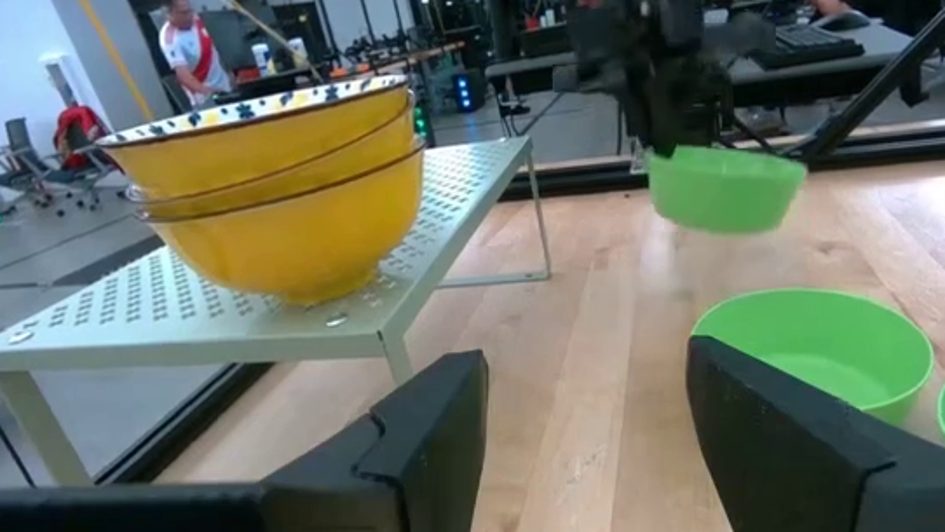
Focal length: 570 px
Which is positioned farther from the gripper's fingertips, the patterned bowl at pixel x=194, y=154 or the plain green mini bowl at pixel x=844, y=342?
the plain green mini bowl
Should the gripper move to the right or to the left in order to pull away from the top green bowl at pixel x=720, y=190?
left
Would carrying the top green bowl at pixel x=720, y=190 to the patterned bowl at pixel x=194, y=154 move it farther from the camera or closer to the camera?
closer
